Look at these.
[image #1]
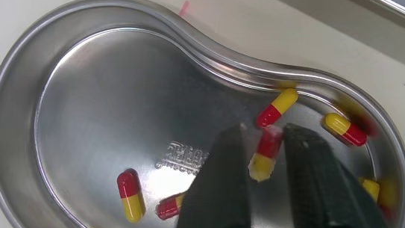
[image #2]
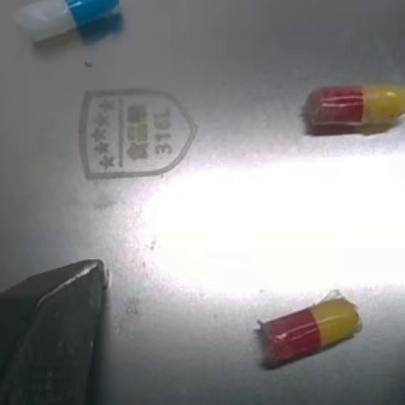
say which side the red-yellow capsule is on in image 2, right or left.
right
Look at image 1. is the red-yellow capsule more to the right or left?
left
